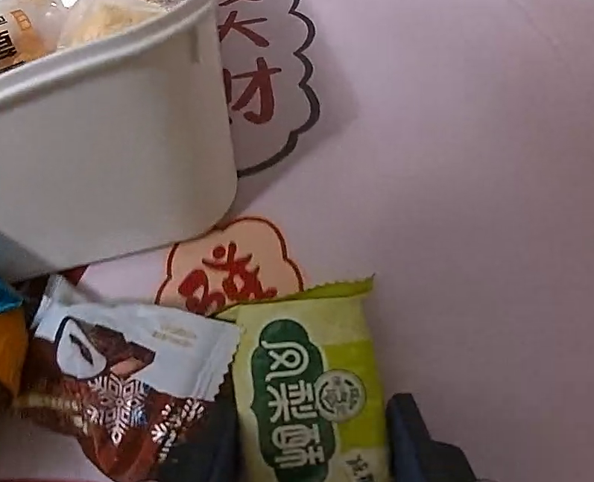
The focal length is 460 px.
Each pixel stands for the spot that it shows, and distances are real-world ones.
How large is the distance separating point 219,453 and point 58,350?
0.254ft

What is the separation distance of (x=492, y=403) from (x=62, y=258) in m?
0.150

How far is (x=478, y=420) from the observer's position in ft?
0.394

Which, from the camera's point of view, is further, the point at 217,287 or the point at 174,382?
the point at 217,287

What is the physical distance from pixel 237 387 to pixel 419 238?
8.3cm

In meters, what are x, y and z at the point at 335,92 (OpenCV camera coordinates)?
(0.017, -0.067, 0.199)

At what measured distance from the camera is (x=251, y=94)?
0.202 meters

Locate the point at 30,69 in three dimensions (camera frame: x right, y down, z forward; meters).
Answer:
(-0.057, -0.038, 0.081)

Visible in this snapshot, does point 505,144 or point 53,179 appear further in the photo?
point 505,144

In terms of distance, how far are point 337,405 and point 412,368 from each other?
0.120ft

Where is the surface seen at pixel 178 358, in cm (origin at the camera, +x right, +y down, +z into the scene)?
(-3.5, 3.4, 12.8)

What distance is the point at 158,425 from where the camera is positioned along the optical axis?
121mm

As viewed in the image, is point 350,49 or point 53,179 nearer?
point 53,179

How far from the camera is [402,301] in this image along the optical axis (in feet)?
0.468

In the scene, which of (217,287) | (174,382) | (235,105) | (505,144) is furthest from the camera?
(235,105)

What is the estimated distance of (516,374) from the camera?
0.415ft

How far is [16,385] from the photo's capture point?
0.122 m

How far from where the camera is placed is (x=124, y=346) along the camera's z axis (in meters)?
0.132

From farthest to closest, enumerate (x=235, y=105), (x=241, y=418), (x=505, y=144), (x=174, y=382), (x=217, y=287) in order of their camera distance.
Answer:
1. (x=235, y=105)
2. (x=505, y=144)
3. (x=217, y=287)
4. (x=174, y=382)
5. (x=241, y=418)

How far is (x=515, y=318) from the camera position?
13.6cm

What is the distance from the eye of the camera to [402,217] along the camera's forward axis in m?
0.160

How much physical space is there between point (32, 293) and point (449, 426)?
0.500 ft

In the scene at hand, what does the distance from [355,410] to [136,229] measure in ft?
0.290
